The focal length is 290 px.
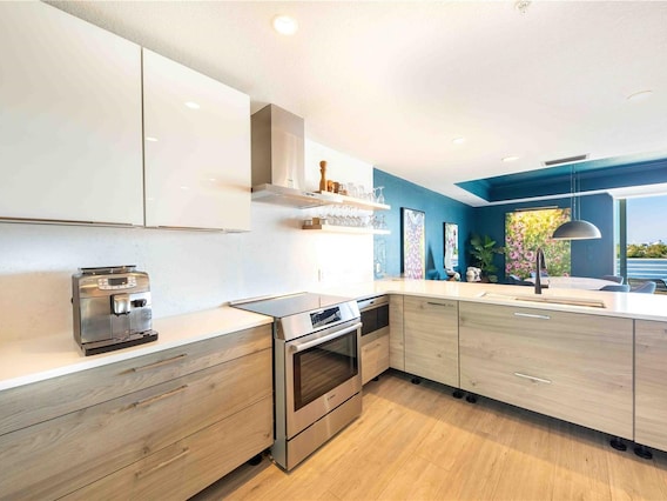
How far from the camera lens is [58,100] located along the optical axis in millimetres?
1177

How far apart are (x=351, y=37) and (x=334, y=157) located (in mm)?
1621

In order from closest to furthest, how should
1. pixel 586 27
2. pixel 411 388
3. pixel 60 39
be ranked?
pixel 60 39
pixel 586 27
pixel 411 388

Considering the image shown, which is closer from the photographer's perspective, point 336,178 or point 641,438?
point 641,438

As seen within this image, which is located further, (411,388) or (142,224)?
(411,388)

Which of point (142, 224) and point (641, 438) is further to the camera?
point (641, 438)

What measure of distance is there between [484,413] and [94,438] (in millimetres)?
2489

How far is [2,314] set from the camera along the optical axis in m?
1.30

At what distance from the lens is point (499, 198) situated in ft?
20.7

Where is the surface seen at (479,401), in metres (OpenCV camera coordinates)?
(1.24, 1.29, 2.45)

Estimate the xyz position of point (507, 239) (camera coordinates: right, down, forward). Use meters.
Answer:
(3.91, -0.25, 6.47)

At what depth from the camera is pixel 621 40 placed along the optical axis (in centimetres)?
148

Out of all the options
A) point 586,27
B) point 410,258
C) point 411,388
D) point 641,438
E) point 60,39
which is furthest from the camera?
point 410,258

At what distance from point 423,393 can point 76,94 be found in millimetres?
3058

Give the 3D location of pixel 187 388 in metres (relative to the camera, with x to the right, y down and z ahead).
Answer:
(-0.71, 0.66, 1.37)

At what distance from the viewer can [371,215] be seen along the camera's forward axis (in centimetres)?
329

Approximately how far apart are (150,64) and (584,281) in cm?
559

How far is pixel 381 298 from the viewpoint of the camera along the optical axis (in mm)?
2739

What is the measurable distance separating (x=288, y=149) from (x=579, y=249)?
6.17 m

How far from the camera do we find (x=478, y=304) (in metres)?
2.31

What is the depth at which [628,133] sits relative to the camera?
8.75ft

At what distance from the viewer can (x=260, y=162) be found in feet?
7.02

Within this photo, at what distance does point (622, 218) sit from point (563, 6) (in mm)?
5976
